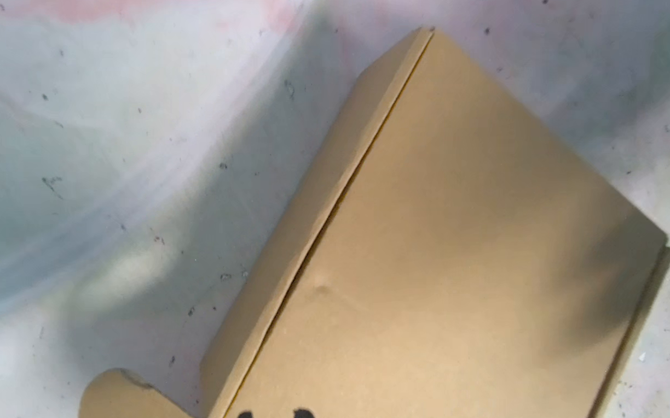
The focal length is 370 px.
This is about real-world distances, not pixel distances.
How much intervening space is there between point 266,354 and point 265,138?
0.306ft

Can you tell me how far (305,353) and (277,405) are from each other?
0.74 inches

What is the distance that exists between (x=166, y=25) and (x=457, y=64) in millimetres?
123

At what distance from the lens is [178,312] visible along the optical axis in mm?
158

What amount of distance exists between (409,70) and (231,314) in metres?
0.119

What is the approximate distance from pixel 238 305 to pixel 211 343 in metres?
0.025

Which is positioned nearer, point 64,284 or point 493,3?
point 64,284

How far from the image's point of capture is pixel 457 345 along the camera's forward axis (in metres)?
0.151

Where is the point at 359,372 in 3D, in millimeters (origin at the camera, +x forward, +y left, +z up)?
(135, -7, -55)

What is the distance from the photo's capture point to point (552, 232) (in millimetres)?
167

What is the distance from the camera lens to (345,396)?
133 mm

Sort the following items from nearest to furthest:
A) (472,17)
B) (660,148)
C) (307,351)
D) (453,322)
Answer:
(307,351) → (453,322) → (472,17) → (660,148)

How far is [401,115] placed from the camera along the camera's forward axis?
140mm

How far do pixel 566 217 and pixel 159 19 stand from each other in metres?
0.191

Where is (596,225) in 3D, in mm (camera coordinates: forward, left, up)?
(177, -107, -7)

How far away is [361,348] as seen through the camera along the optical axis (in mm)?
135

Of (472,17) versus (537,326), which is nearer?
(537,326)

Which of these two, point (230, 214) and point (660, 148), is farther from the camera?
point (660, 148)

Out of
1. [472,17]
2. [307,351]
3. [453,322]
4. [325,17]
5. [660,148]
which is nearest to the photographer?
[307,351]

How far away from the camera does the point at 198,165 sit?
0.528 ft

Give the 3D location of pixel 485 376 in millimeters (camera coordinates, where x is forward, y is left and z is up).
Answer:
(157, -57, -62)

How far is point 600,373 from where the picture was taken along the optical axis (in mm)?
180

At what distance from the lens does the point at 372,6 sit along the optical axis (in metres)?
0.194
